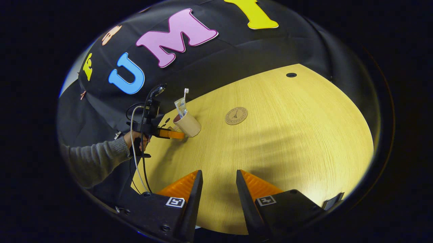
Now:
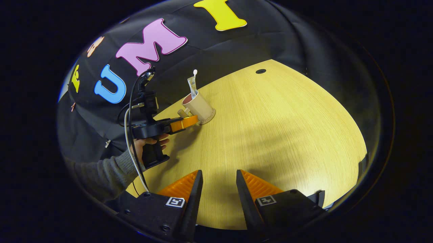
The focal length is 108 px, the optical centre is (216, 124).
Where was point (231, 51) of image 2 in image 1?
[262, 50]
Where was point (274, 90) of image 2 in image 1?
[307, 96]
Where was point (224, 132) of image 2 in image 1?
[260, 134]
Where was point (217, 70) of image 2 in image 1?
[246, 68]
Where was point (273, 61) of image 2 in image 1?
[301, 66]
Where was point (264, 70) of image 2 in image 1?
[295, 74]
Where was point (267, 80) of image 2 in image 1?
[298, 84]
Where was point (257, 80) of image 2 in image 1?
[289, 84]
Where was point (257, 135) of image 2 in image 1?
[295, 140]
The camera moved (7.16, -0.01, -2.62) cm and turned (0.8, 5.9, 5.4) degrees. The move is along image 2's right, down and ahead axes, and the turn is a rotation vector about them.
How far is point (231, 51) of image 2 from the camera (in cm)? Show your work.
In image 1: (262, 50)
Lens distortion: too large to triangulate
Depth ~ 44.2 cm
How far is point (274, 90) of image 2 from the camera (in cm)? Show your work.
In image 1: (307, 96)
Lens distortion: too large to triangulate
Depth ~ 31.9 cm
